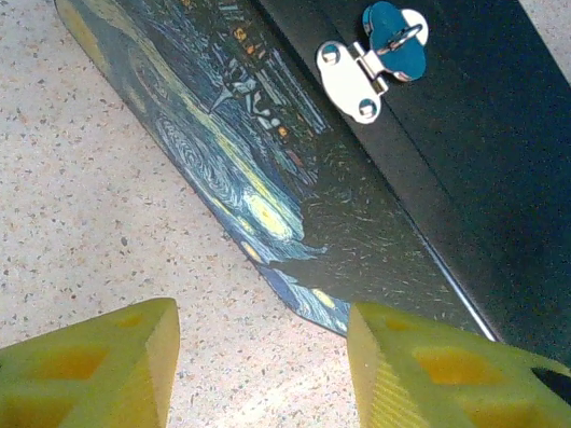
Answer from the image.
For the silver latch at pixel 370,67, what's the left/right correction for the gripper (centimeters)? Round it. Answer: Right by 3 cm.
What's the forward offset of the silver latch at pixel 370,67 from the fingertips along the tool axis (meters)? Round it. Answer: Approx. 0.04 m.
